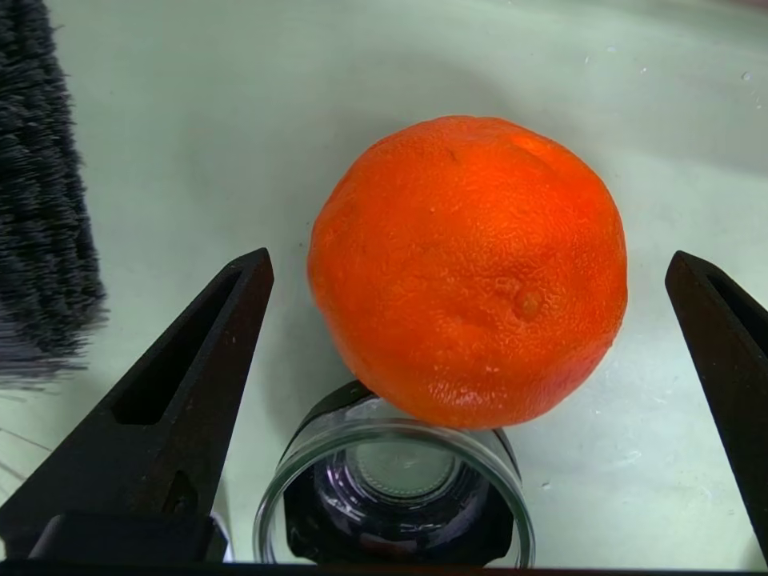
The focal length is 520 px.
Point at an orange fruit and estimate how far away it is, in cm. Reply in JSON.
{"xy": [470, 269], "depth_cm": 9.5}
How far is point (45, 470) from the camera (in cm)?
6.5
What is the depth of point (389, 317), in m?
0.100
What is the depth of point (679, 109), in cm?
15.1
